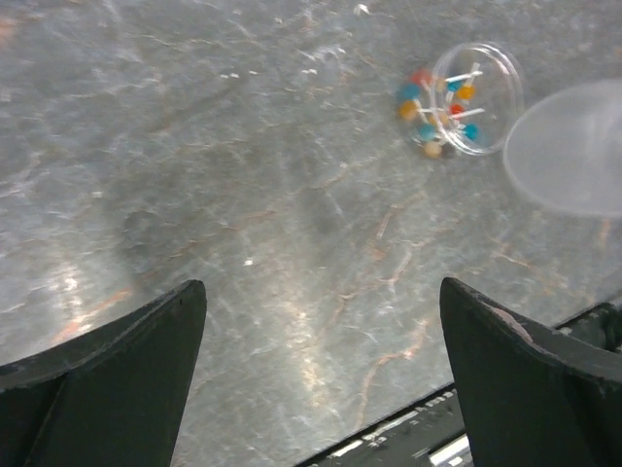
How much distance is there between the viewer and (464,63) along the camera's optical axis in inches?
14.71

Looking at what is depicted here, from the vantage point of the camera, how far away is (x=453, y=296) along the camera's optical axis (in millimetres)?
129

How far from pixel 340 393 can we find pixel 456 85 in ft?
0.90

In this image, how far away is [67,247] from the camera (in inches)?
10.24

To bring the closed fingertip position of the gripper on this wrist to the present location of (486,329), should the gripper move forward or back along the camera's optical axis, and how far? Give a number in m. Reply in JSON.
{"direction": "back", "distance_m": 0.046}

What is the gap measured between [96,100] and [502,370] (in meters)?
0.27

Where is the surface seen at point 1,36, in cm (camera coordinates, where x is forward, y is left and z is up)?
(24.6, 17.8, 11.3)

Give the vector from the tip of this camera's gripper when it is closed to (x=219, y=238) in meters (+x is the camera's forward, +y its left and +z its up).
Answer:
(0.145, 0.067, 0.015)

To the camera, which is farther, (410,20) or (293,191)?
(410,20)

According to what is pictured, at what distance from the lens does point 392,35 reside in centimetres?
34.5

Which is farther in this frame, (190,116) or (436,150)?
(436,150)

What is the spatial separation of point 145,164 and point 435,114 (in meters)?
0.24

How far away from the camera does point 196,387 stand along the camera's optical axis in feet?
0.95

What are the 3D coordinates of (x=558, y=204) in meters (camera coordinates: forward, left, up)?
(0.425, -0.257, 0.030)

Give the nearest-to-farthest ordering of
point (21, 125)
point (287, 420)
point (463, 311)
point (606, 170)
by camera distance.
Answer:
1. point (463, 311)
2. point (21, 125)
3. point (287, 420)
4. point (606, 170)

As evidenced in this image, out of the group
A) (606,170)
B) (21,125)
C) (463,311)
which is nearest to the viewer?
(463,311)

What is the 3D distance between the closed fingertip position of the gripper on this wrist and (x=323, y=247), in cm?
17.6

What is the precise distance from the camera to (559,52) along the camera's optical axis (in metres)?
0.42

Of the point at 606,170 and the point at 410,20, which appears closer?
the point at 410,20

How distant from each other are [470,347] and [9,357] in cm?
26.3

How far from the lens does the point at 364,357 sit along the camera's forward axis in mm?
341

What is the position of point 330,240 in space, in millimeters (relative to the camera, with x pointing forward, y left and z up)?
(328, -16, -6)

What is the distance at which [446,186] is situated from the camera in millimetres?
369

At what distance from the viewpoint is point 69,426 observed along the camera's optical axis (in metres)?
0.07

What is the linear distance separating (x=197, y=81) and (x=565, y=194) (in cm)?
37.7

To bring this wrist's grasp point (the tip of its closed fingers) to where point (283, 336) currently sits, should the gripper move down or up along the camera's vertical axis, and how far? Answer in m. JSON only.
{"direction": "down", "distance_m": 0.057}

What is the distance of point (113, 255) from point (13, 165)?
0.07 m
